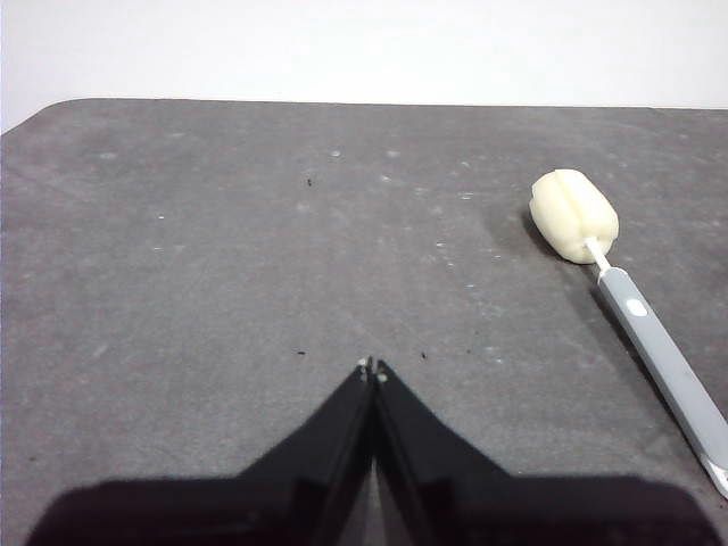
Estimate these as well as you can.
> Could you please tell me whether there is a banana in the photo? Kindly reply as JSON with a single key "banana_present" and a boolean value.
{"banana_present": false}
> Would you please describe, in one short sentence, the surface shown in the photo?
It is a dark grey, slightly marked flat surface with a white background behind it.
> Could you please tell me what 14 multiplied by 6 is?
It is 84.
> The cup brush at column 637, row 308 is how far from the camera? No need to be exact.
Relative to the camera, the cup brush at column 637, row 308 sits at a depth of 0.33 metres.
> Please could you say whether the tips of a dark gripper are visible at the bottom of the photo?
Yes, they are.
